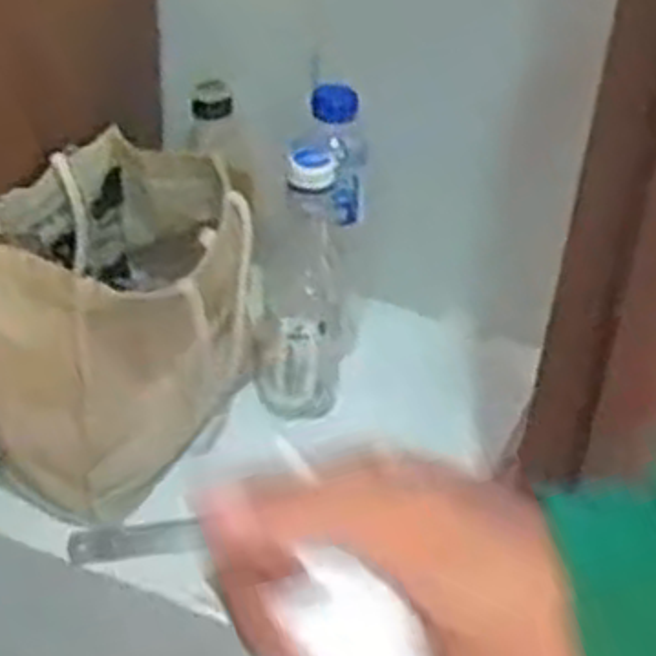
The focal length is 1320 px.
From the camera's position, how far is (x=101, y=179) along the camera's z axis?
887 mm

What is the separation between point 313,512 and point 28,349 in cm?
45.6

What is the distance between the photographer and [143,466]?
832 mm

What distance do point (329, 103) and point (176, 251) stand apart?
15.8cm

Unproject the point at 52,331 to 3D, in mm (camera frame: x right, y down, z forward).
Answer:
(-163, 2, 776)

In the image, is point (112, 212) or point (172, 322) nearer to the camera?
point (172, 322)

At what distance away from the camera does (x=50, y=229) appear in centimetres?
85.8

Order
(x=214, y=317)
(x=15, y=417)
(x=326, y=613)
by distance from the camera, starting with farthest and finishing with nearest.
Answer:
(x=214, y=317) > (x=15, y=417) > (x=326, y=613)

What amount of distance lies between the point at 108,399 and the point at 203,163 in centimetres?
16.2

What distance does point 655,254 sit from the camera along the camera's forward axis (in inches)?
26.15

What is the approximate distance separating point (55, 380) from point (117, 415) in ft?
0.156

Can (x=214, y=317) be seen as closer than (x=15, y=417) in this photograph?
No

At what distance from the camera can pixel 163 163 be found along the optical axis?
84.0cm

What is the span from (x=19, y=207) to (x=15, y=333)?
97mm

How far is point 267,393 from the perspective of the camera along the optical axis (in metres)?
0.932

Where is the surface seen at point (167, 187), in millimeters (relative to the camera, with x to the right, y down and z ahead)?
(-103, -90, 846)

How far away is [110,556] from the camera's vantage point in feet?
2.634

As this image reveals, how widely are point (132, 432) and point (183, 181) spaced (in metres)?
0.164

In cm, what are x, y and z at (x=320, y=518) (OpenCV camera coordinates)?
(-0.2, 5.1, 35.6)

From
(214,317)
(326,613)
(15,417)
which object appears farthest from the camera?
(214,317)

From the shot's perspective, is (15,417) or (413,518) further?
(15,417)

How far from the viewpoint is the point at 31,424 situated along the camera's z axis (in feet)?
2.620

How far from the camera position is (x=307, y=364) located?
2.872ft
